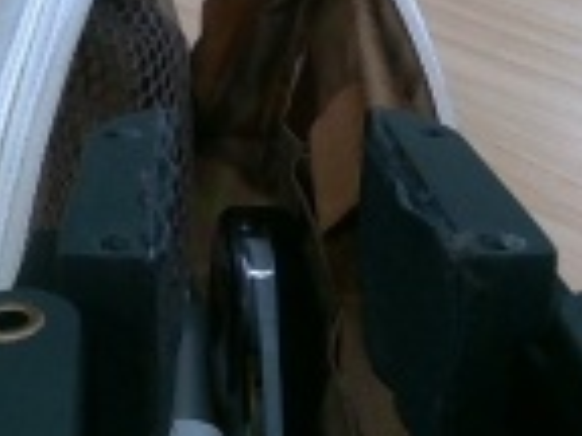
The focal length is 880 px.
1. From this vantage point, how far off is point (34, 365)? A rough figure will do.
6cm.
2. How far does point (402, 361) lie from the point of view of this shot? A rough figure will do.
9cm.
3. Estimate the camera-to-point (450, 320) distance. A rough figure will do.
8cm.
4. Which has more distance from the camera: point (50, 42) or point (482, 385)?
Point (50, 42).
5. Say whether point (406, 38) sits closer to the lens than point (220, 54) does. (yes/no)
Yes.
